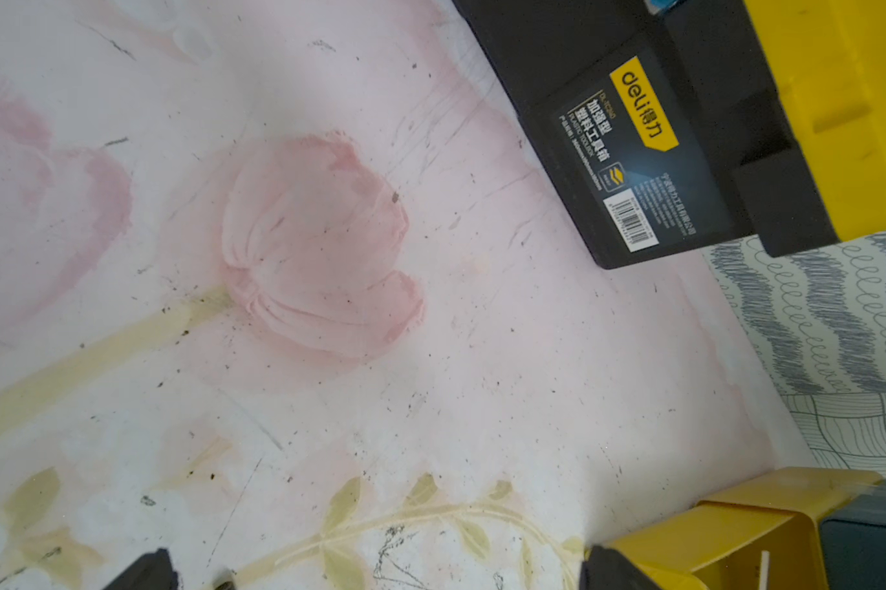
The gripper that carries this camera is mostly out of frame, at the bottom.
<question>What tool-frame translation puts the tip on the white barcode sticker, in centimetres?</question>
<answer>right 16.5; up 2.6; forward 23.7</answer>
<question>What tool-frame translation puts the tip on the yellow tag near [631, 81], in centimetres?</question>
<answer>right 14.5; up 9.5; forward 22.2</answer>
